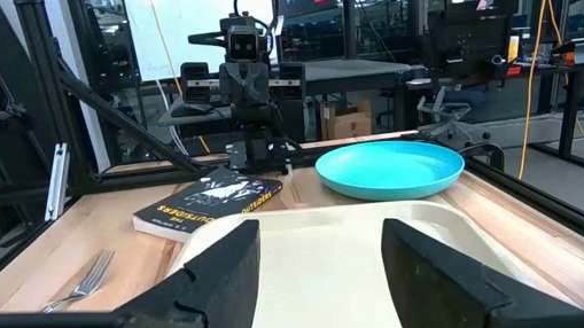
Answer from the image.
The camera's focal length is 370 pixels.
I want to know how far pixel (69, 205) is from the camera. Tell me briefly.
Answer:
Approximately 66.9 cm.
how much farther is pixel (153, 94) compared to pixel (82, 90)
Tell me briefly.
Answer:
241.9 cm behind.
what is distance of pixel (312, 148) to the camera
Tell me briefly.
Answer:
Roughly 81.3 cm.
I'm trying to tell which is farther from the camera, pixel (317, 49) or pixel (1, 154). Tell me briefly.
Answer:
The farther one is pixel (317, 49).
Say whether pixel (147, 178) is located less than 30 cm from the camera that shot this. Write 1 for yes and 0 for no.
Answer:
0
